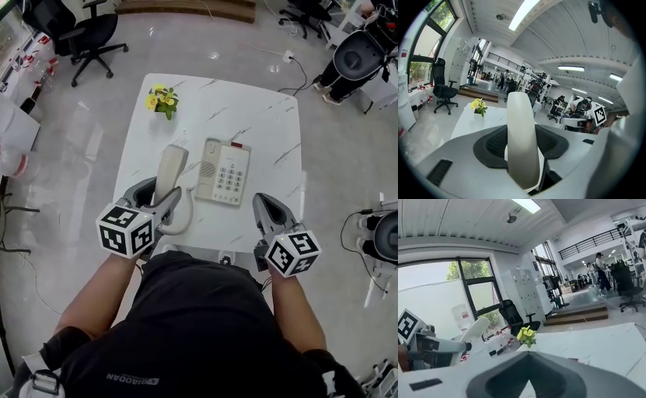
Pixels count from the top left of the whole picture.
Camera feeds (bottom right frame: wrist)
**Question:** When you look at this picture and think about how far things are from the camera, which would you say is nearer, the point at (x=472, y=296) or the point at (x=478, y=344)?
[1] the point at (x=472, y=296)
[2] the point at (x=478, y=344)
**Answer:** [2] the point at (x=478, y=344)

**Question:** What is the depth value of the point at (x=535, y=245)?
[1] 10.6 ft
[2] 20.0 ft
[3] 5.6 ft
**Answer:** [1] 10.6 ft

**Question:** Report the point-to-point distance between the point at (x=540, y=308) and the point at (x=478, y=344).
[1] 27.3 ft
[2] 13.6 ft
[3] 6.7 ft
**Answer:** [3] 6.7 ft

